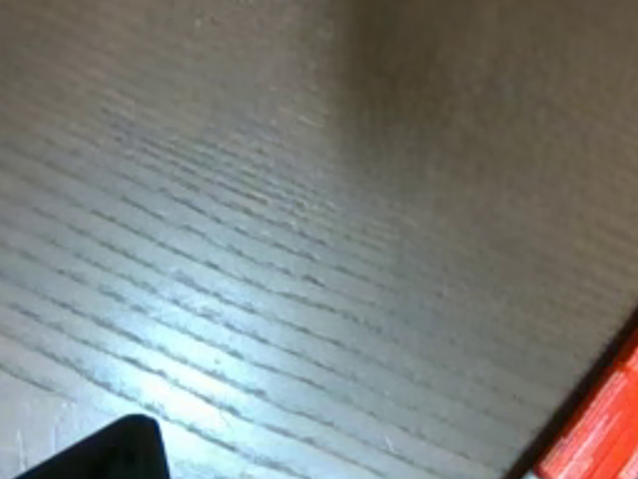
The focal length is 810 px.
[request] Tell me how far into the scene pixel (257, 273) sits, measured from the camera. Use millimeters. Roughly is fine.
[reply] 230 mm
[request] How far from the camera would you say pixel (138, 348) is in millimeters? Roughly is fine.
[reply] 236 mm
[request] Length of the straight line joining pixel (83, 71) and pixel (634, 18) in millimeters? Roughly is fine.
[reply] 147 mm
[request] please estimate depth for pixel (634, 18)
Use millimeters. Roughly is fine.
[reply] 209 mm
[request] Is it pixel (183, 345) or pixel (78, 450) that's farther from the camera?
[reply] pixel (183, 345)
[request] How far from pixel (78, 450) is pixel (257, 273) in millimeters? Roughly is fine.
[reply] 141 mm
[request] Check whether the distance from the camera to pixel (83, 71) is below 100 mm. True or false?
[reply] false
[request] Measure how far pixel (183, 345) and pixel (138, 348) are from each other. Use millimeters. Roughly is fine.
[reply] 12 mm
